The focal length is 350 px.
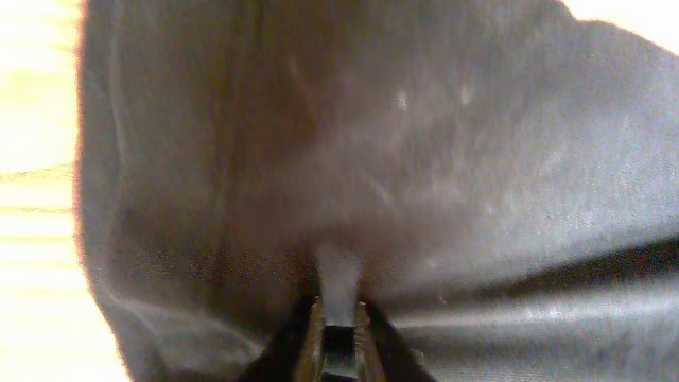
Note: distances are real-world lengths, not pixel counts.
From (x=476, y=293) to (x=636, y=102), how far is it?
6.1 centimetres

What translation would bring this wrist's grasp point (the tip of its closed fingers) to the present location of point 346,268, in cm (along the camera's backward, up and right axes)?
(-0.1, 1.2, 0.2)

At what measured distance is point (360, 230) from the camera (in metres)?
0.092

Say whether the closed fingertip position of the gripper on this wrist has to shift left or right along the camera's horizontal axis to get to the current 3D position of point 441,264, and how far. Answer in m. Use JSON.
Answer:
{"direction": "right", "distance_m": 0.029}

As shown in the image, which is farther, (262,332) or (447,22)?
(262,332)

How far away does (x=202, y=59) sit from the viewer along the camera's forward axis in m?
0.073

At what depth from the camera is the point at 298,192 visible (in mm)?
87

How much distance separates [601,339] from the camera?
0.350ft

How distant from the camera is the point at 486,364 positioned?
0.109 metres

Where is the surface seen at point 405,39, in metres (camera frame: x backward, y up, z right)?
(-0.072, 0.032, 0.014)

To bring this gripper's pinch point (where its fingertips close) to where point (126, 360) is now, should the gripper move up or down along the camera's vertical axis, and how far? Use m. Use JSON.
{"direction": "down", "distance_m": 0.018}

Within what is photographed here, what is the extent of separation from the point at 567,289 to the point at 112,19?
0.132 meters

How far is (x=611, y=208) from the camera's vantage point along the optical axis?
0.292 feet

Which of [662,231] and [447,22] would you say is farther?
[662,231]

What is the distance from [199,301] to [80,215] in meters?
0.038

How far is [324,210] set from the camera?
0.089m

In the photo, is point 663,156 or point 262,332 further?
point 262,332

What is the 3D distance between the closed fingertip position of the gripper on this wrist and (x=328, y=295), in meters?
0.006

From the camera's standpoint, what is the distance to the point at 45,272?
0.299ft

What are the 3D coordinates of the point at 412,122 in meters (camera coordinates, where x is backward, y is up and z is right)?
(-0.081, 0.016, 0.017)

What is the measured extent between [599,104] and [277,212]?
0.081 meters

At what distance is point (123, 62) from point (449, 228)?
3.37 inches

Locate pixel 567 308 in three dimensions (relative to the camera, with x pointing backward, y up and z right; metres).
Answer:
(-0.102, -0.035, 0.067)

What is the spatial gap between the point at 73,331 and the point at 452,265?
11.1 centimetres

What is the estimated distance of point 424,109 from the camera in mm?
79
